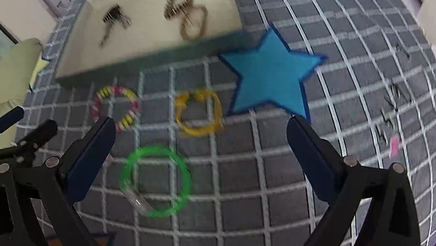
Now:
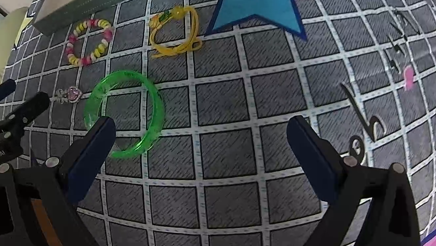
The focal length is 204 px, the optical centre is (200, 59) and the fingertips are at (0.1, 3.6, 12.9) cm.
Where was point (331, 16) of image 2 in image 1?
[333, 98]
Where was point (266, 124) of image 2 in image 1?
[272, 193]
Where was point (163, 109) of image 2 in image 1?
[191, 180]
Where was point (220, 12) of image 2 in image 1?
[239, 95]
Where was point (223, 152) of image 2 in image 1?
[239, 213]
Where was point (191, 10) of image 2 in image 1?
[213, 95]
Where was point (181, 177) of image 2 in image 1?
[205, 230]
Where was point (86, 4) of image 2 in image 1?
[109, 70]
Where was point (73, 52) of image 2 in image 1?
[99, 116]
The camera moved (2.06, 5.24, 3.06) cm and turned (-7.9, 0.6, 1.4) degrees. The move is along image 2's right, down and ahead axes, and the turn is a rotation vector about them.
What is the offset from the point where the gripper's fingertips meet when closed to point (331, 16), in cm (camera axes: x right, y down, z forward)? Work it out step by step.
In image 1: (333, 98)
Lens distortion: too large to triangulate
Depth by eye ≈ 15.7 cm
Right of the camera ≈ 12.1 cm
Down from the camera ≈ -4.0 cm
From the fingertips = (right, down, depth) - fingertips = (12.1, -4.0, 15.7) - (0.1, 3.6, 12.9) = (12.0, -7.6, 2.8) cm
Would the fingertips close on that exact spot? no
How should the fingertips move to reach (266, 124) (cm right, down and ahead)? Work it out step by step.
In image 1: (272, 193)
Lens distortion: too large to triangulate
Depth by eye ≈ 13.3 cm
Right of the camera ≈ 4.6 cm
Down from the camera ≈ 4.5 cm
From the fingertips = (right, down, depth) - fingertips = (4.6, 4.5, 13.3) - (0.1, 3.6, 12.9) = (4.5, 0.9, 0.4) cm
Would the fingertips close on that exact spot? maybe
